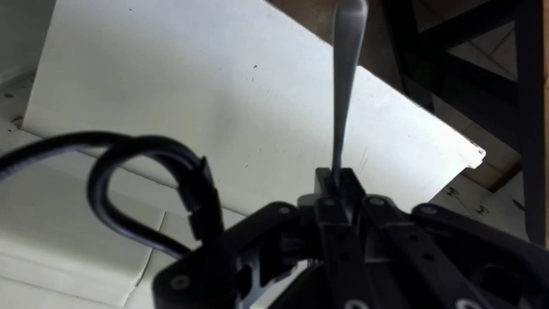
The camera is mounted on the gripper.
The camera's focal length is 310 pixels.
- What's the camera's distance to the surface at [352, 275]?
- Looks like 0.079 metres.
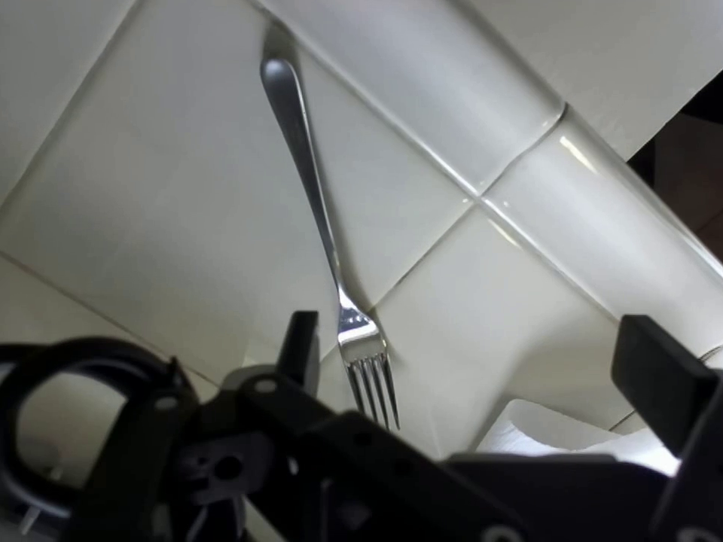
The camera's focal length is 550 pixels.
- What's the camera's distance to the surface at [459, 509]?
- Looks like 0.073 metres.
